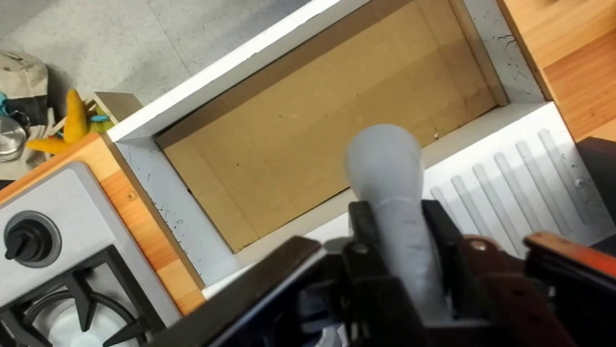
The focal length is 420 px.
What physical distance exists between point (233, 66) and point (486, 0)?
20.9cm

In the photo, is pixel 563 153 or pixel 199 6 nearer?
pixel 563 153

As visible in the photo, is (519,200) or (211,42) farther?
(211,42)

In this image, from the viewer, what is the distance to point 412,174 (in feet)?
0.55

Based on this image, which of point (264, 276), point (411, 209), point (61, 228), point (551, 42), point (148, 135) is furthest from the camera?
point (148, 135)

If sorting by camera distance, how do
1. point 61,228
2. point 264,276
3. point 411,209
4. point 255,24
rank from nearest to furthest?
point 264,276
point 411,209
point 61,228
point 255,24

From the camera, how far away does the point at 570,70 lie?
298 mm

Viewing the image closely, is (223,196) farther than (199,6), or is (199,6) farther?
(199,6)

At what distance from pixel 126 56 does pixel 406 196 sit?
2.924ft

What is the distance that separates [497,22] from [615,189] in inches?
6.04

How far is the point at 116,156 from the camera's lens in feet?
1.19

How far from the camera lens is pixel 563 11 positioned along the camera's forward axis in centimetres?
29.1

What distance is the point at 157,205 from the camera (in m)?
0.38

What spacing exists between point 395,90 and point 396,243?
0.982 ft

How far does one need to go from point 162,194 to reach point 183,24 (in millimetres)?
593

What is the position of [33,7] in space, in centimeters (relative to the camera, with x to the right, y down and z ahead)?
(-56.9, -34.6, 91.0)

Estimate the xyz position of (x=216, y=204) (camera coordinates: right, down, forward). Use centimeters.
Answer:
(-9.7, 3.3, 44.8)

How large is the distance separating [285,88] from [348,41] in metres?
0.07

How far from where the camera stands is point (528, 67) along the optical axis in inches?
12.44

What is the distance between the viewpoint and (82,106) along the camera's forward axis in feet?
2.59

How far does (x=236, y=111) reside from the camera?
0.42 m

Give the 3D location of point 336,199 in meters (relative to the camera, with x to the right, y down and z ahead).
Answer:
(0.029, 0.027, 0.423)

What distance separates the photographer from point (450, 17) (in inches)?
15.37
